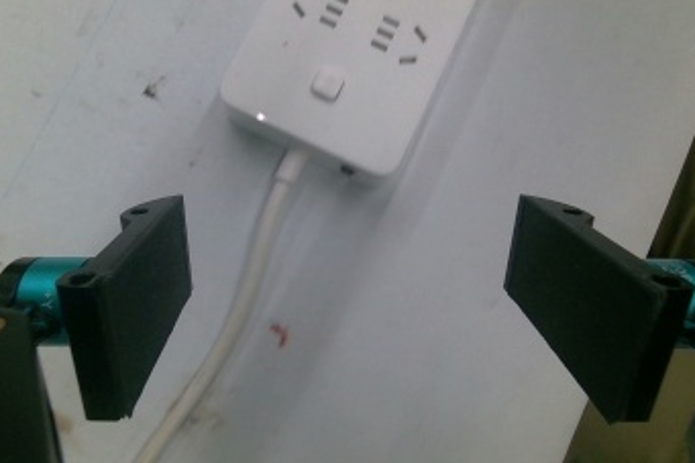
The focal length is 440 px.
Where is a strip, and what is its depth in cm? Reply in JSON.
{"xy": [357, 56], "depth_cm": 19.5}
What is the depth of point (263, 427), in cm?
20.6
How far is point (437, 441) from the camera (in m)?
0.206
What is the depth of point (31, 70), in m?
0.224
